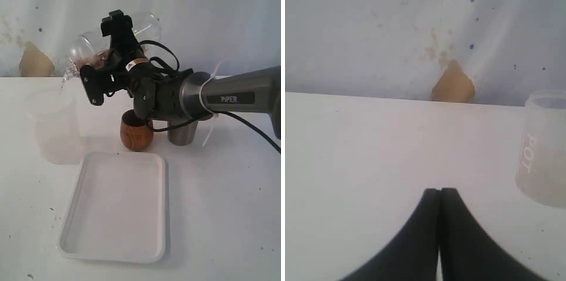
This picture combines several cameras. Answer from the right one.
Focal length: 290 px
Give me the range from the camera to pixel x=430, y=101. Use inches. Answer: Approximately 26.8 in
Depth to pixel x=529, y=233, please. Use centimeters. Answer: Approximately 35.6 cm
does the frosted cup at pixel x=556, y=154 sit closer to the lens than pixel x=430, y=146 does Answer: Yep
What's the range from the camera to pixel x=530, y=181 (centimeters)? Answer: Approximately 39.9 cm
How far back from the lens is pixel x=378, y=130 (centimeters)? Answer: Approximately 54.5 cm
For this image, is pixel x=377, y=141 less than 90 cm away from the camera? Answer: Yep
